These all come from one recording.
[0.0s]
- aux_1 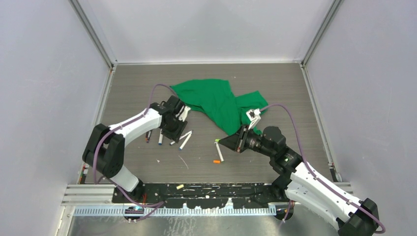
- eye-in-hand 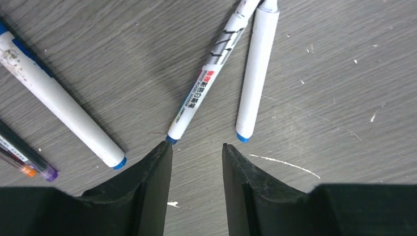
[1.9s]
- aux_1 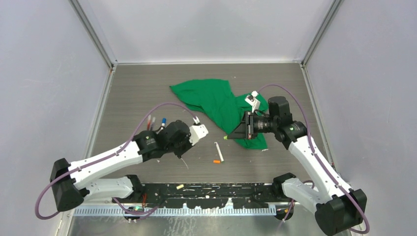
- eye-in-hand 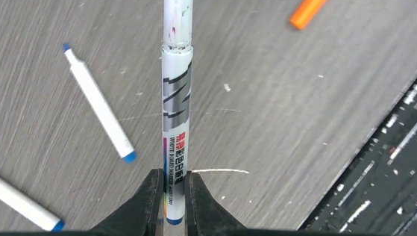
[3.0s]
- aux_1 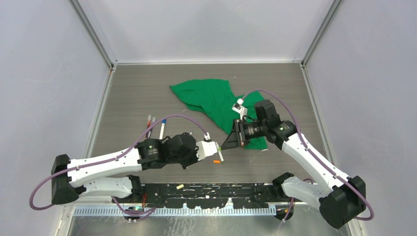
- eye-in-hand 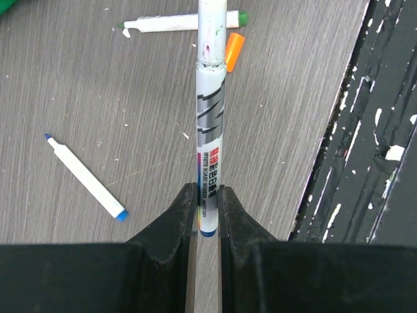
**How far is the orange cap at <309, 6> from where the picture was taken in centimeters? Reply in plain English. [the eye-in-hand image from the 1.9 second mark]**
Measured from the camera, the orange cap at <309, 6> is 24.3 centimeters away.

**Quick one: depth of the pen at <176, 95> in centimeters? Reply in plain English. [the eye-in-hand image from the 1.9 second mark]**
In camera coordinates, the pen at <176, 95> has a depth of 10.9 centimeters.

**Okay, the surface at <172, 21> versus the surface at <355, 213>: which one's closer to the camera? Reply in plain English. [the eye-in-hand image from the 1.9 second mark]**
Between the surface at <172, 21> and the surface at <355, 213>, the one that comes first in depth is the surface at <172, 21>.

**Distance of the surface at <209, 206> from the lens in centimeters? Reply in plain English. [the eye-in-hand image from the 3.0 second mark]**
The surface at <209, 206> is at a depth of 11.3 centimeters.

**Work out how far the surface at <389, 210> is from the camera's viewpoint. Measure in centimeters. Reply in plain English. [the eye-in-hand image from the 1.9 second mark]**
Relative to the camera, the surface at <389, 210> sits at a depth of 26.8 centimeters.

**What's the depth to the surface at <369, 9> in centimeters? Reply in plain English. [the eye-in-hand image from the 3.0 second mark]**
The surface at <369, 9> appears at a camera distance of 24.1 centimeters.

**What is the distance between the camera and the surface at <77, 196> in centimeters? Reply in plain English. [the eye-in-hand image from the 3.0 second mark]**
Looking through the camera, the surface at <77, 196> is about 31.1 centimeters away.

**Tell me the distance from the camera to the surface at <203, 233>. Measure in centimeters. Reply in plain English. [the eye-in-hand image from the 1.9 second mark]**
The camera sees the surface at <203, 233> at a depth of 7.5 centimeters.

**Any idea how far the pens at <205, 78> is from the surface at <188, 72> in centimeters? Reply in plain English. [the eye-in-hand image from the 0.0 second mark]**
A straight line from the pens at <205, 78> to the surface at <188, 72> would be 1.4 centimeters long.

